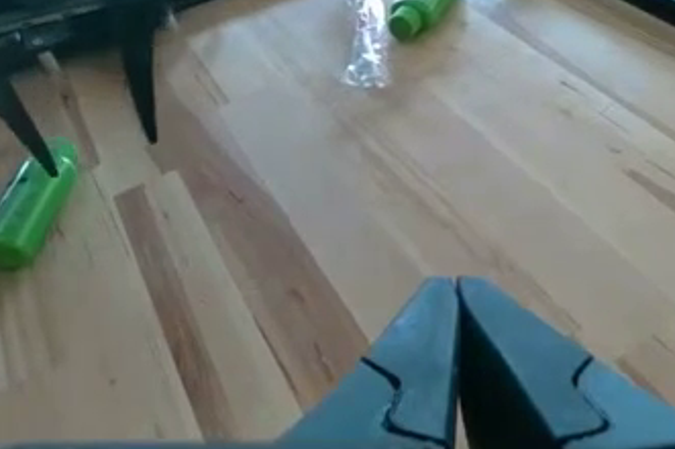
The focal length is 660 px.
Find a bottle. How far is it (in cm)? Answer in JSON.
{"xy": [17, 213], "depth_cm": 39.3}
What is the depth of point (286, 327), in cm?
33.8
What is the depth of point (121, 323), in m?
0.35
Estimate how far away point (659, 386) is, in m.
0.29
